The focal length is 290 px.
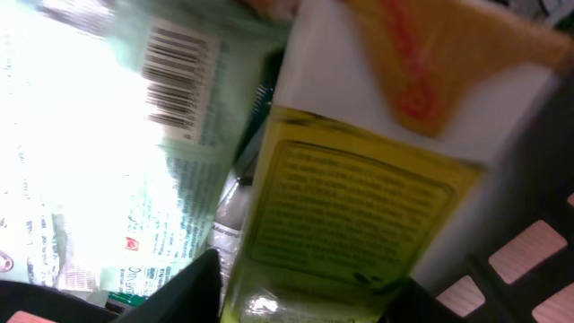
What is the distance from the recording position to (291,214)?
6.5 cm

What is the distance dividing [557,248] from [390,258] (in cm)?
8.5

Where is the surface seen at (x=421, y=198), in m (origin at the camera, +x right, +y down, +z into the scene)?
(0.028, 0.008, 0.062)

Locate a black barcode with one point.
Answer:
[175,81]

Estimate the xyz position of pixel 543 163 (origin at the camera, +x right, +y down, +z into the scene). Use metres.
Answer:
(0.096, 0.001, 0.110)

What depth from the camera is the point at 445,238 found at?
0.418ft

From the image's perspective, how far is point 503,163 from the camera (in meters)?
0.112

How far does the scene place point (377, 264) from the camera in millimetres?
67

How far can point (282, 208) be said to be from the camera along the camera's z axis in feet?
0.211

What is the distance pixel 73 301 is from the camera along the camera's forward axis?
5.91 inches

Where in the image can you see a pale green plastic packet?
[179, 179]

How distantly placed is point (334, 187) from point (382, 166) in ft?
0.036

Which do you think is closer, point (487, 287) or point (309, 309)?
point (309, 309)

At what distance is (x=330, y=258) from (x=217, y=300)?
4.2 centimetres

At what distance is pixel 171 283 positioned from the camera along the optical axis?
0.069 meters

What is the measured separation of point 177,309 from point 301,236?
31mm

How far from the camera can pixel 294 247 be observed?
67 millimetres

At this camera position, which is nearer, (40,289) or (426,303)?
(426,303)

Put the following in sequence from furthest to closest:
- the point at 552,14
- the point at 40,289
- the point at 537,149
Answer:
1. the point at 40,289
2. the point at 537,149
3. the point at 552,14
